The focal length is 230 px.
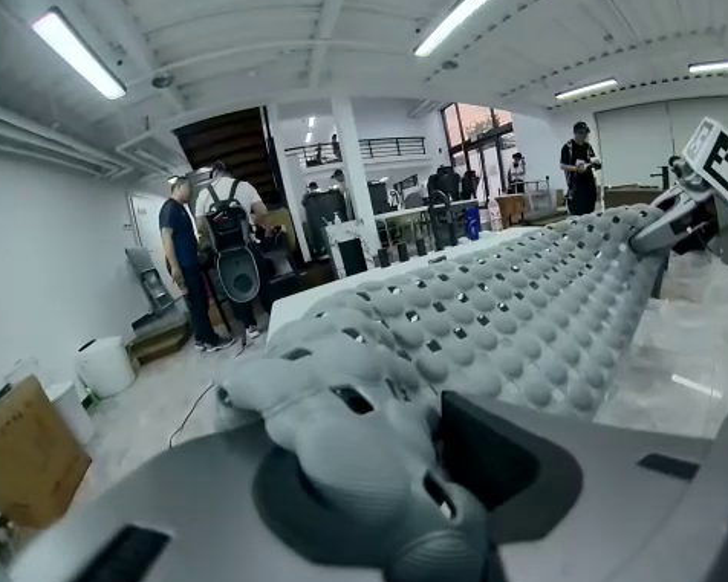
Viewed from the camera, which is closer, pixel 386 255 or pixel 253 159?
pixel 386 255

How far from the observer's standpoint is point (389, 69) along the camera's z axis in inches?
88.84

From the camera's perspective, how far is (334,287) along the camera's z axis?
921mm

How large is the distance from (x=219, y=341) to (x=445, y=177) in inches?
157.27

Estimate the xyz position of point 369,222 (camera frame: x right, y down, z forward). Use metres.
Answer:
(0.055, -0.894, 2.922)

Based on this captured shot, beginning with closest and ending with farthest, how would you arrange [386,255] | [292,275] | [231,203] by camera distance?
[386,255]
[231,203]
[292,275]

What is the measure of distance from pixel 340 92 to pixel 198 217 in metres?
2.374

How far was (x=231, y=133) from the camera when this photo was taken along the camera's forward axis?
2703mm

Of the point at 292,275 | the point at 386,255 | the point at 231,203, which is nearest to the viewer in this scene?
the point at 386,255

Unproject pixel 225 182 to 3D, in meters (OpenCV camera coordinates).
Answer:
(-1.156, -0.858, 1.684)

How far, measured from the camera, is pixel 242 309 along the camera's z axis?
200.6 cm

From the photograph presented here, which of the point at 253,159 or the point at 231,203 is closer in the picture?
the point at 231,203

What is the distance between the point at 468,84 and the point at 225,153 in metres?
3.864

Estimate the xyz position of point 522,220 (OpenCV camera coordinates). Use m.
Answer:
(2.999, -1.360, 3.636)

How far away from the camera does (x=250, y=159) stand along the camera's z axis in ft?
10.242

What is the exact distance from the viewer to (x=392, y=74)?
234.7 cm

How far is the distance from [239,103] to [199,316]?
247.4cm

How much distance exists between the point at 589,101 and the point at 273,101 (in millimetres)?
5886

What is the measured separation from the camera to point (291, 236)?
9.665 ft

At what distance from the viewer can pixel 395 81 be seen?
2521 millimetres

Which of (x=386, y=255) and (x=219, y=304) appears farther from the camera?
(x=219, y=304)

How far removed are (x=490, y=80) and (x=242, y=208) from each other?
3925 mm

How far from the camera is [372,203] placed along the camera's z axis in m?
3.069
